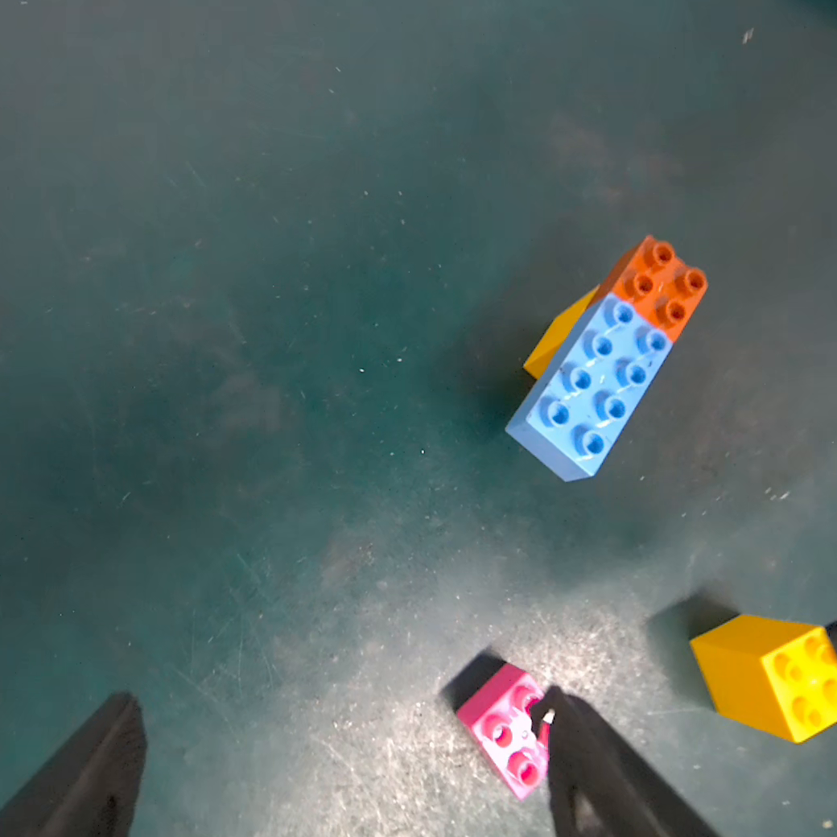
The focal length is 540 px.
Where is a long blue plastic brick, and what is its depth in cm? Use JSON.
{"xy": [583, 399], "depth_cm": 19.6}
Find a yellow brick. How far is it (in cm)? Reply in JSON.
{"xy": [777, 681], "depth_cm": 20.9}
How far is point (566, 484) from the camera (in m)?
0.251
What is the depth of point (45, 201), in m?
0.241
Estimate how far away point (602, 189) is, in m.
0.286
